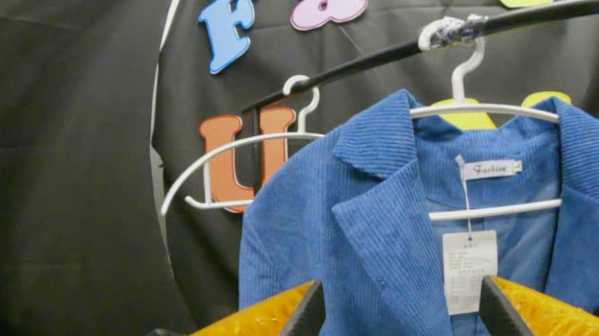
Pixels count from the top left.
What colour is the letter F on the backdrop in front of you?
Light blue
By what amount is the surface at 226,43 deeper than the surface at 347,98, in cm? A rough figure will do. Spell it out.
Twelve centimetres
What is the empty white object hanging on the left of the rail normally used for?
It is used for hanging up clothes.
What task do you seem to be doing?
Handling clothes on a hanging rail
